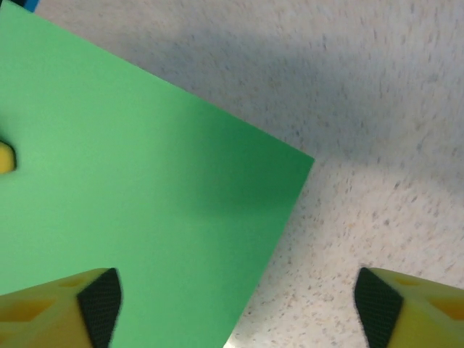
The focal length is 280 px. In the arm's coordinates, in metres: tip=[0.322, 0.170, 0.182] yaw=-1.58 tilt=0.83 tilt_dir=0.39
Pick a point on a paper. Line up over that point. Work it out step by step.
Paper: at (139, 179)
Spot straight below the gripper: (315, 268)
Gap right in the picture ≈ -0.075 m
Gap up in the picture ≈ 0.053 m
Picture right, in the arm's axes = (cos(yaw), sin(yaw)) = (cos(-1.58), sin(-1.58)) = (-0.009, -1.000)
Picture up, in the arm's axes = (-sin(yaw), cos(yaw)) = (1.000, -0.009)
Move = gap right × picture right + gap up × picture up = -0.075 × (-0.009, -1.000) + 0.053 × (1.000, -0.009) = (0.054, 0.075) m
New position = tip + move = (0.322, 0.170) + (0.054, 0.075) = (0.376, 0.245) m
Length of the move = √(0.054² + 0.075²) = 0.092 m
Lined up to begin with (within 0.02 m)? 0.092 ≥ 0.02, so no
